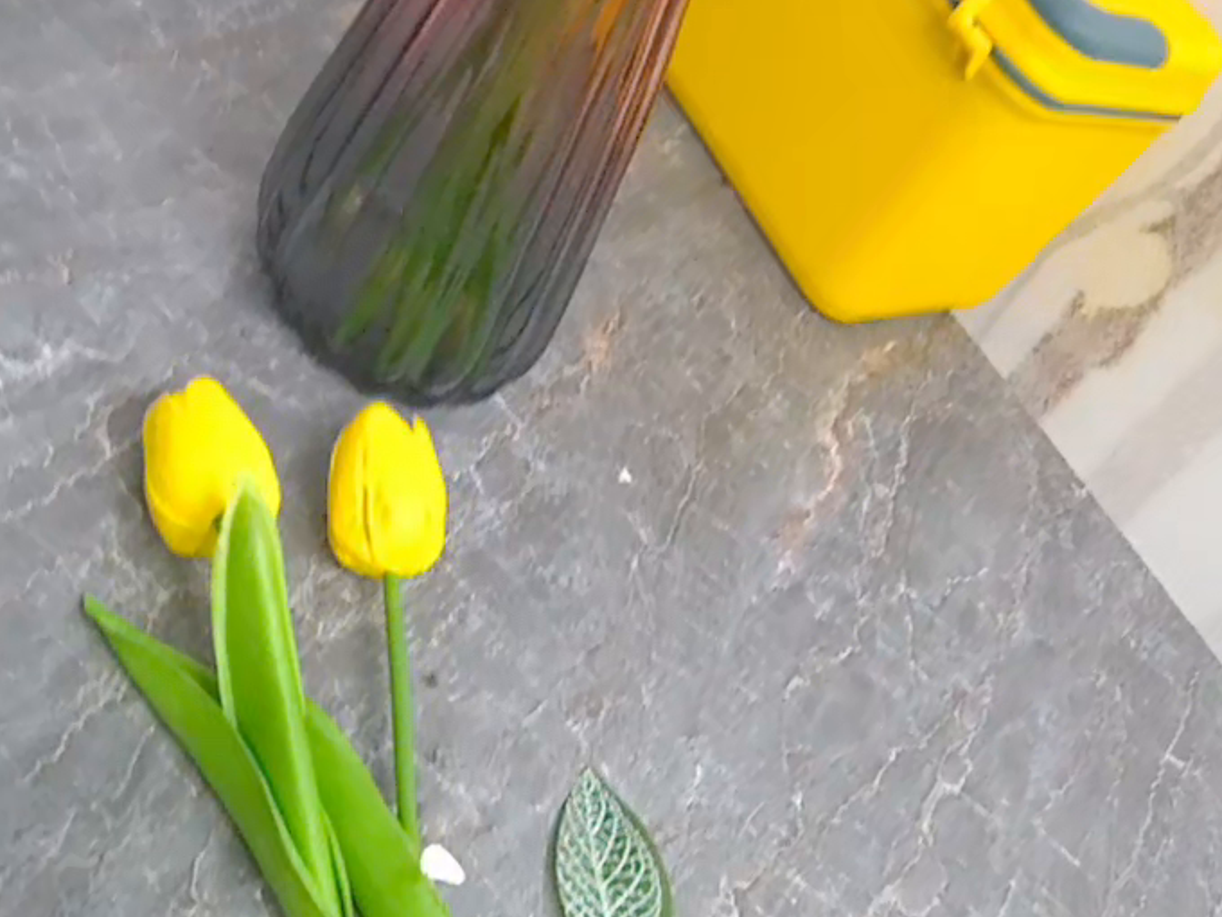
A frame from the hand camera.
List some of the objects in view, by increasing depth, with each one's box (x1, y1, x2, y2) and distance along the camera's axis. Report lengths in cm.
- green leaf: [212, 491, 345, 915]; 27.7 cm
- yellow artificial flower: [142, 378, 280, 559]; 30.4 cm
- yellow artificial flower: [327, 403, 447, 579]; 32.4 cm

